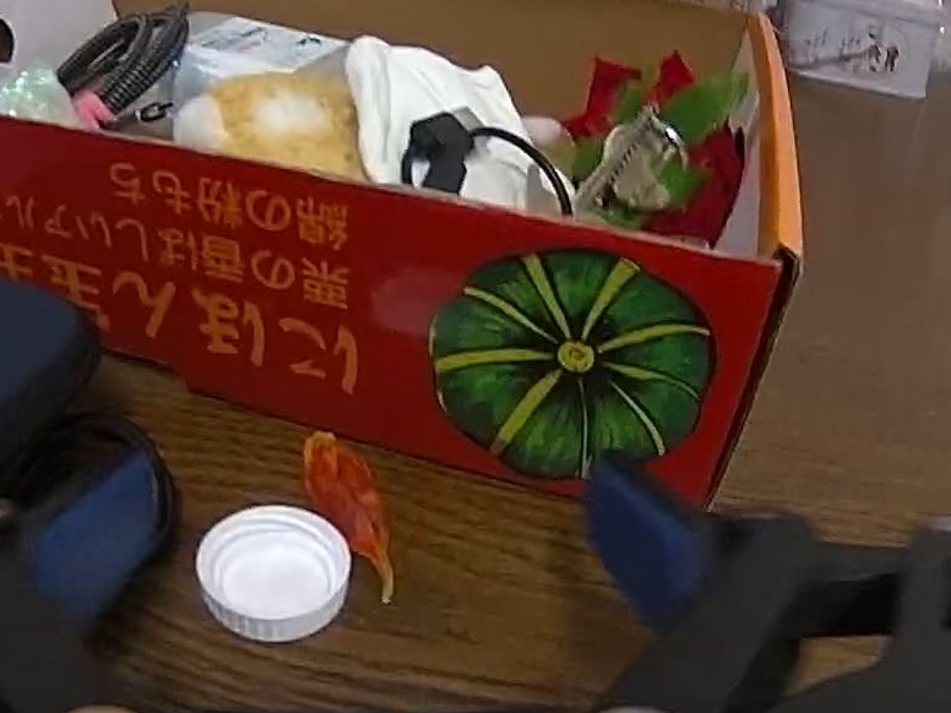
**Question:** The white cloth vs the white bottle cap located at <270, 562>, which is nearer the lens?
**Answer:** the white bottle cap

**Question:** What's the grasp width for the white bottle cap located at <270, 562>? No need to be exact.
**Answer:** 30mm

